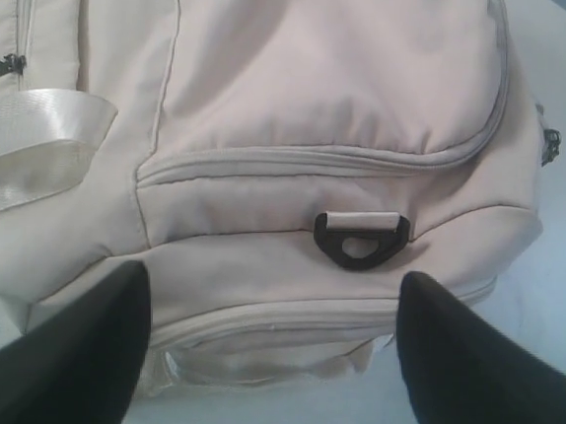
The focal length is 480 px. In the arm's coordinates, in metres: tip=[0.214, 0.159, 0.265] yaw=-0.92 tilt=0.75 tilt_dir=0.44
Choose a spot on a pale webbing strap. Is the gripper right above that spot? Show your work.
Pale webbing strap: pixel (33, 141)
Where the gripper would land: (219, 333)
Offset right in the image ≈ -0.113 m
Offset up in the image ≈ 0.110 m
Image right, in the arm's axes = (cos(yaw), sin(yaw)) = (cos(-0.92), sin(-0.92)) = (0.606, -0.796)
Image up, in the arm's axes = (-sin(yaw), cos(yaw)) = (0.796, 0.606)
Move = offset right * image right + offset up * image up = -0.113 * (0.606, -0.796) + 0.110 * (0.796, 0.606) = (0.019, 0.157) m
Target = tip + move = (0.214, 0.159) + (0.019, 0.157) = (0.233, 0.316) m
Length of the move = sqrt(0.019^2 + 0.157^2) = 0.158 m
Lined up (within 0.02 m)? 0.158 >= 0.02, so no
